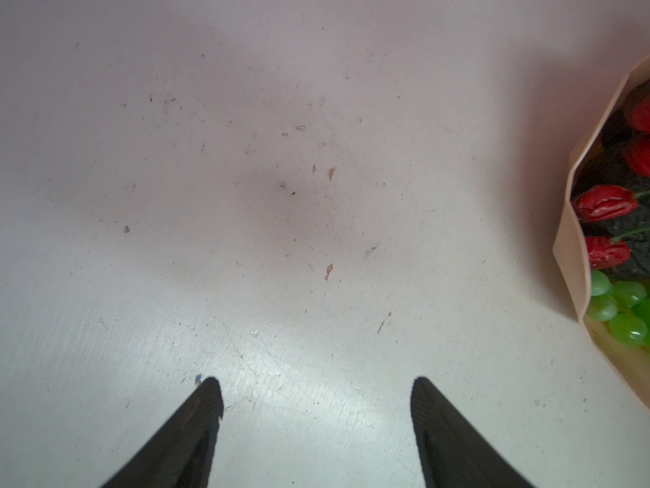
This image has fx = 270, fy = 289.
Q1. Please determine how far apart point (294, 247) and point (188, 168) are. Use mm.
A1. 81 millimetres.

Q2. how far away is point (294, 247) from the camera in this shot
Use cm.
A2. 18.5 centimetres.

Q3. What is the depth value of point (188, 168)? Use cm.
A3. 16.6 centimetres.

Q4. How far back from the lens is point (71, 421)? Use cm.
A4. 15.7 centimetres.

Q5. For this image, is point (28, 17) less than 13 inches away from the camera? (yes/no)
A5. Yes.

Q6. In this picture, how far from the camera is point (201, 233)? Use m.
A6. 0.170 metres.

